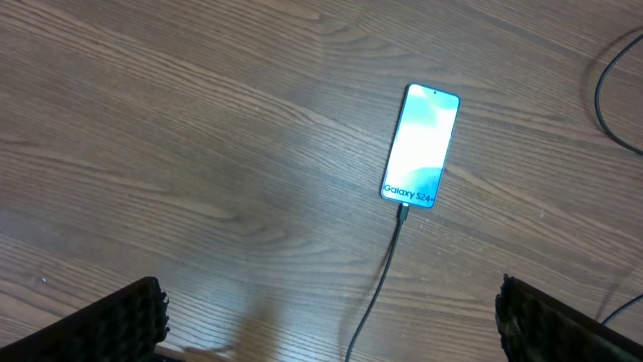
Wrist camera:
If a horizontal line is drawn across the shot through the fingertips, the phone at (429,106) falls above it.
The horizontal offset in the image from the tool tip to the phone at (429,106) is 5.6 inches to the right.
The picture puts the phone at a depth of 17.0 inches.
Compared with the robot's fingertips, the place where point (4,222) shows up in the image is higher.
